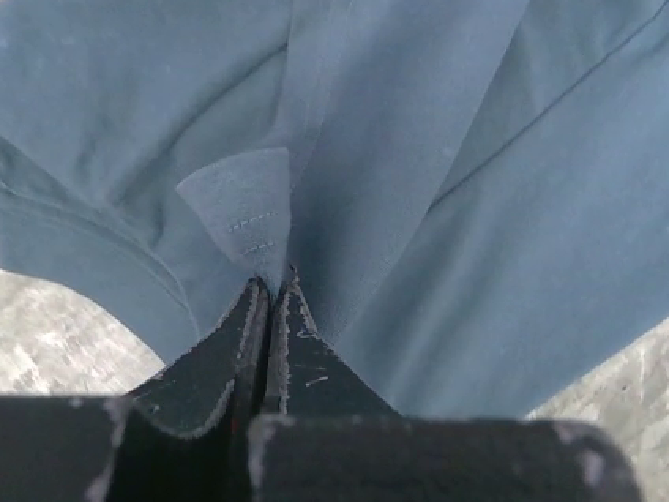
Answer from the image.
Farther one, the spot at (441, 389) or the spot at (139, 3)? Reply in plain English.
Checking the spot at (441, 389) against the spot at (139, 3), the farther from the camera turns out to be the spot at (441, 389).
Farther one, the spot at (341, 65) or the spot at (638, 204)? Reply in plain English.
Checking the spot at (341, 65) against the spot at (638, 204), the farther from the camera turns out to be the spot at (638, 204).
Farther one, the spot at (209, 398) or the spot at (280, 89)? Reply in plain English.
Checking the spot at (209, 398) against the spot at (280, 89), the farther from the camera turns out to be the spot at (280, 89).
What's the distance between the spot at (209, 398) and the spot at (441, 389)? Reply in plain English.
The vector from the spot at (209, 398) to the spot at (441, 389) has a length of 19.4 cm.
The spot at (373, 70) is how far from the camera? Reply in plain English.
The photo places the spot at (373, 70) at a depth of 22.2 cm.
